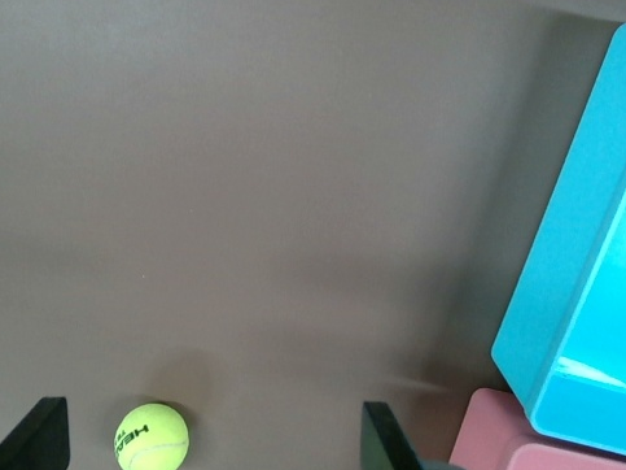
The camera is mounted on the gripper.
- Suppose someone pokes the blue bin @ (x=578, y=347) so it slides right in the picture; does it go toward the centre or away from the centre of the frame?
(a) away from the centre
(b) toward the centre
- (a) away from the centre
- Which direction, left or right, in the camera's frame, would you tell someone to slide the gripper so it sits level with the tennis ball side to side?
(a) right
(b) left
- (b) left
